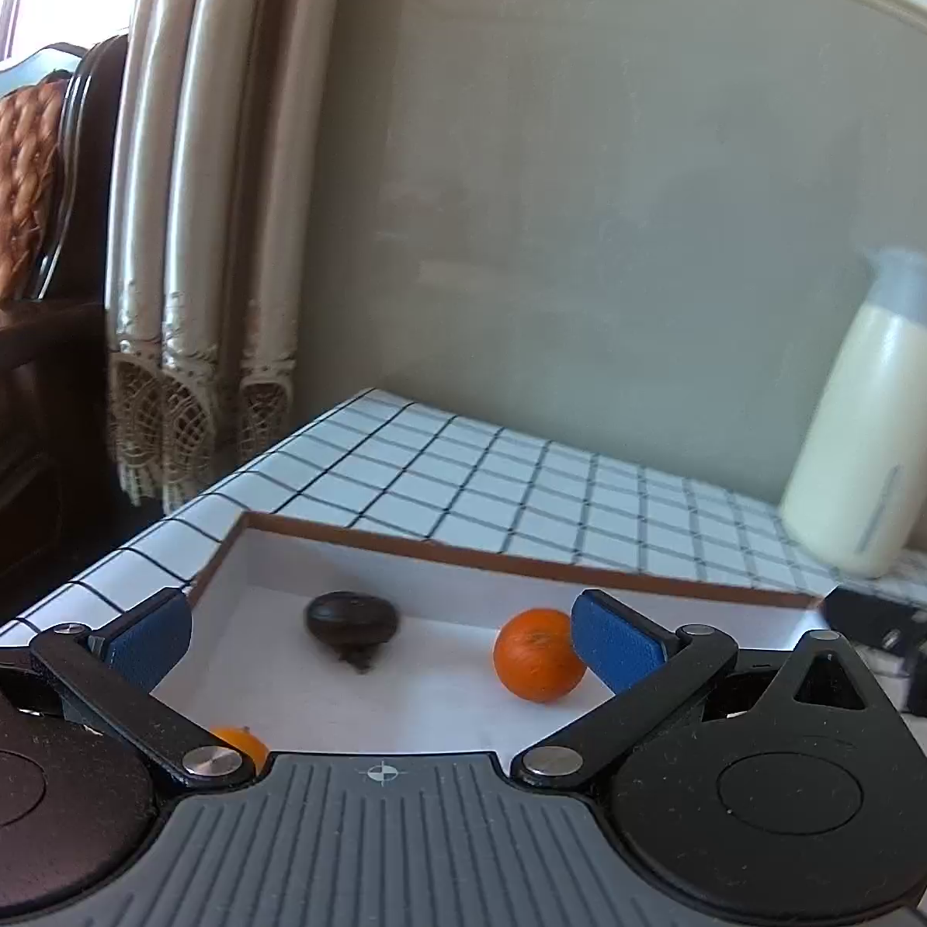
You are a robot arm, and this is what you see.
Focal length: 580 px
Of the two, the dark fruit and the cream thermos jug, which is closest to the camera? Answer: dark fruit
I'd like to know the width of the dark fruit. [millimetres] Roughly is fine. Answer: 38
